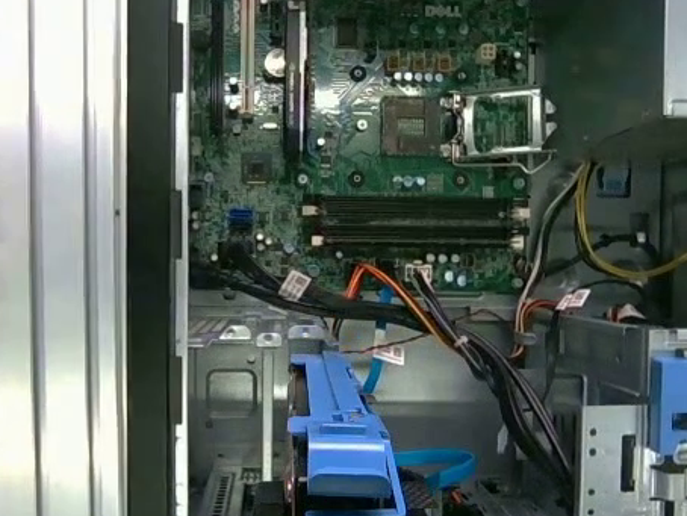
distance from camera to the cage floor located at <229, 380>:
0.436 meters
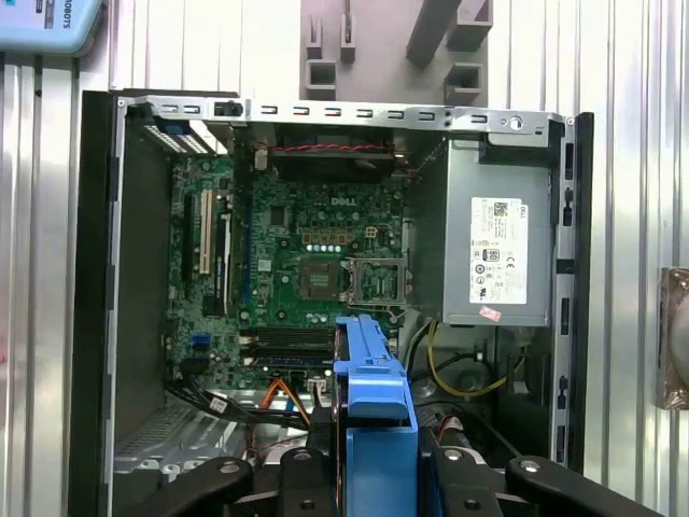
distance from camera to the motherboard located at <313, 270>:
0.450 meters
